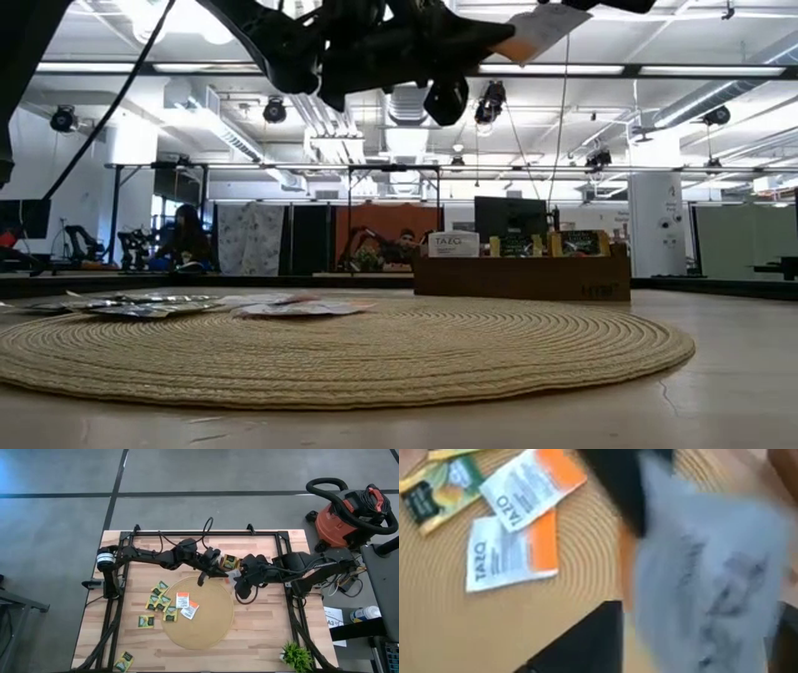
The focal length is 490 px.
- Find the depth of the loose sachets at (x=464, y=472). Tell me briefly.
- The depth of the loose sachets at (x=464, y=472) is 464 millimetres.
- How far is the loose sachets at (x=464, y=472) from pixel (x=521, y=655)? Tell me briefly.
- A straight line from the loose sachets at (x=464, y=472) to pixel (x=521, y=655) would be 179 millimetres long.
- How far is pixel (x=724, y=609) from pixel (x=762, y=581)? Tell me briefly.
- Going straight from pixel (x=724, y=609) to pixel (x=762, y=581) covers 10 millimetres.
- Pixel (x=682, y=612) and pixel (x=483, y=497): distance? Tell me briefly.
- Straight-line distance, pixel (x=682, y=612) to pixel (x=483, y=497): 368 millimetres.
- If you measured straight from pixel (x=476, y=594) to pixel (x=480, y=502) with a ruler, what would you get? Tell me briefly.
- Taking depth into account, pixel (x=476, y=594) and pixel (x=480, y=502) are 84 millimetres apart.
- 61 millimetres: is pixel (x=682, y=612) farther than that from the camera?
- yep
